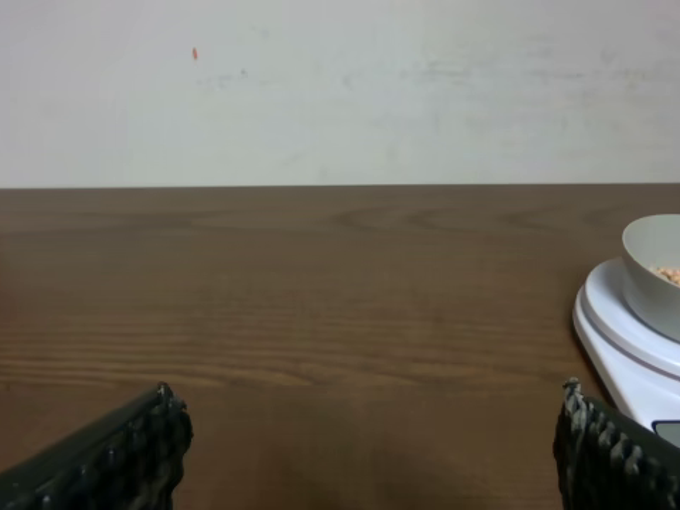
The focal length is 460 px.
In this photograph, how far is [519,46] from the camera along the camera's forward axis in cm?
51.6

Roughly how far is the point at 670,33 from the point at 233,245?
550 millimetres

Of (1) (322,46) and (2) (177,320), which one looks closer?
(2) (177,320)

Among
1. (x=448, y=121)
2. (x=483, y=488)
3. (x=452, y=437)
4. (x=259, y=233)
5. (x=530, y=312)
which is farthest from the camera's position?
(x=448, y=121)

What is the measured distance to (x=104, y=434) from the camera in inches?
2.93

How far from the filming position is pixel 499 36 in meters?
0.512

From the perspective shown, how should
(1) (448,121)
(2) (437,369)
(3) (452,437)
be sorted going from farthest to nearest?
(1) (448,121) > (2) (437,369) > (3) (452,437)

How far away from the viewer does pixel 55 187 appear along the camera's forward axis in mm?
646

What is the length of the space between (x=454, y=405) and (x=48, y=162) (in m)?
0.603

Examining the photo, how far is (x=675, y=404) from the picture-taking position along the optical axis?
25.6cm

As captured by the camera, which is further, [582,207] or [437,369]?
[582,207]

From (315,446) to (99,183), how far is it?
518 millimetres

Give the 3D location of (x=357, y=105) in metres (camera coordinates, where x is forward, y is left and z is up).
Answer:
(0.564, -0.023, 0.183)

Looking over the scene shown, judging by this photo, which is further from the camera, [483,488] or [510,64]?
[510,64]

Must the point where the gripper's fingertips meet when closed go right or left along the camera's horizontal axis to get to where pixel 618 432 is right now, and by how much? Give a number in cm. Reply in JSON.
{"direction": "right", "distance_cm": 4.0}

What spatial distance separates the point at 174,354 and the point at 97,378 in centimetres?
5.2

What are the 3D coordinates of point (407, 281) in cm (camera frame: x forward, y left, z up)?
(41.8, -6.2, -2.4)

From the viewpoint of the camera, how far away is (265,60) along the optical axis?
544 millimetres

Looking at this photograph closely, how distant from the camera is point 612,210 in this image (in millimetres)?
519

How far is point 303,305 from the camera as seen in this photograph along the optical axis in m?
0.395

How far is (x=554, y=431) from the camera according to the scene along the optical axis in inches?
10.77

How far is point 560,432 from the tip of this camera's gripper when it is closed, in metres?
0.042

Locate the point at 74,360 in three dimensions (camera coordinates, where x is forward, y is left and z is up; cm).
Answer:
(35.3, 19.4, -7.8)

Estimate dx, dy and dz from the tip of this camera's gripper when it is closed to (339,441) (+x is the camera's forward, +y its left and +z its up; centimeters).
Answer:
(18.4, 0.7, -7.9)

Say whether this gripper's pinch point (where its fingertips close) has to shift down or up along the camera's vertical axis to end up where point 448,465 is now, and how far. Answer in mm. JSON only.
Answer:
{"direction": "down", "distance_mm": 87}

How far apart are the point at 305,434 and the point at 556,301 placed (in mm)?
240

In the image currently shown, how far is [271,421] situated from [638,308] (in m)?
0.251
